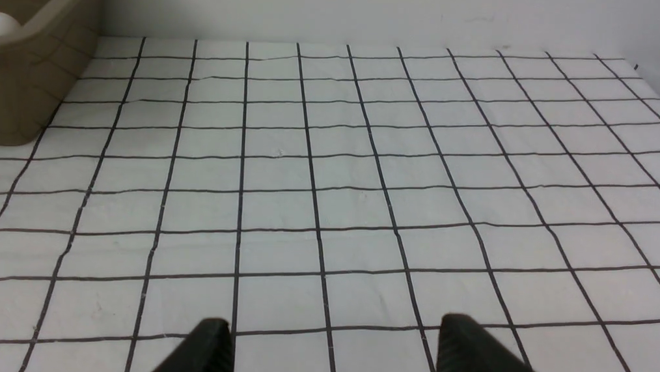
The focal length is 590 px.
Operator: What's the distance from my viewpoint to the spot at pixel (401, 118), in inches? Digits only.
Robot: 18.5
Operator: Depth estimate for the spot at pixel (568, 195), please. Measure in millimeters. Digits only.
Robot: 402
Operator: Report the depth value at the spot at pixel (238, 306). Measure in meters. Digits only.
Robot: 0.305
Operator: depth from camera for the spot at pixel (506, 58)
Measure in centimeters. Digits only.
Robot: 56.9
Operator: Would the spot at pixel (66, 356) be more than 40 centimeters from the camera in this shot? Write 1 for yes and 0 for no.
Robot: 0
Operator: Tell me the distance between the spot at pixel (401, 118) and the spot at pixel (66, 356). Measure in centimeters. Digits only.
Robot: 29.8
